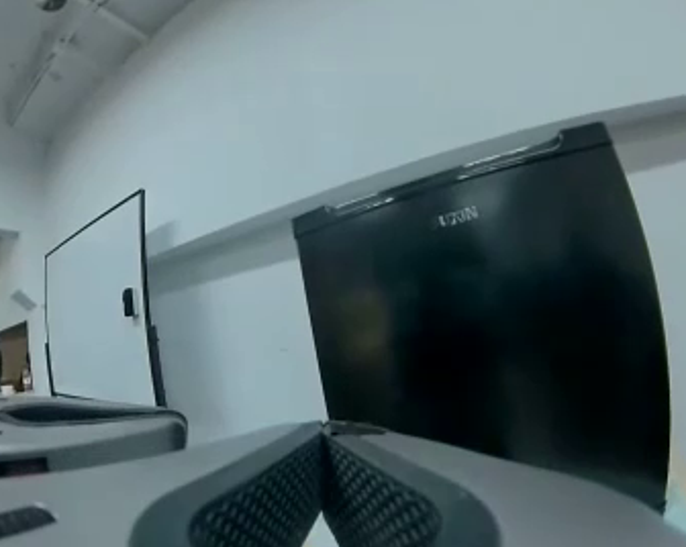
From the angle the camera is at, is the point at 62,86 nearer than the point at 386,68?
No

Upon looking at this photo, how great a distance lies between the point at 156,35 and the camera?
1.467 meters

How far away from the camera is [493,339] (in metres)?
0.303

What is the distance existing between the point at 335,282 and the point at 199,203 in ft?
3.358

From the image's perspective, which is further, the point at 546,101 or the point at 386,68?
the point at 386,68

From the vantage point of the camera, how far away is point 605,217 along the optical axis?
0.866 feet

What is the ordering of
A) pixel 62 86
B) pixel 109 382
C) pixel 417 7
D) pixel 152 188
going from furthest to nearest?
1. pixel 62 86
2. pixel 152 188
3. pixel 109 382
4. pixel 417 7

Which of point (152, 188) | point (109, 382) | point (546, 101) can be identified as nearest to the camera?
point (546, 101)

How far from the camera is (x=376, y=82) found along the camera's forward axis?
2.982ft

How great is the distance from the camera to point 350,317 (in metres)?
0.367

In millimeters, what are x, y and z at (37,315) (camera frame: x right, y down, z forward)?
(-2505, 368, 1851)

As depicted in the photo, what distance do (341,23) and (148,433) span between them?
1338 mm

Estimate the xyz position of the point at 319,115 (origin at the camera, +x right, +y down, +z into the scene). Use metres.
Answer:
(-0.076, -0.544, 0.978)

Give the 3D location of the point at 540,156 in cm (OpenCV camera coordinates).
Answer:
(21.5, -12.5, 29.2)

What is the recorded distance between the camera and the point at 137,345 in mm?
1026

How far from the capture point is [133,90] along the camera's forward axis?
1479 millimetres

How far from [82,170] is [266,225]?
1690mm

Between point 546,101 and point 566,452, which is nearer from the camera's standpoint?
point 566,452

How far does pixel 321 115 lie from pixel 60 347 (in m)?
1.866

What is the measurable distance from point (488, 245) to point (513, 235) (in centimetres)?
2.8

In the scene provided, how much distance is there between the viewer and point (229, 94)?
1.145 metres

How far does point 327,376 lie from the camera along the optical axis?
38.0 centimetres

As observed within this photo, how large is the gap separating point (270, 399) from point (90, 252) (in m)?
1.116
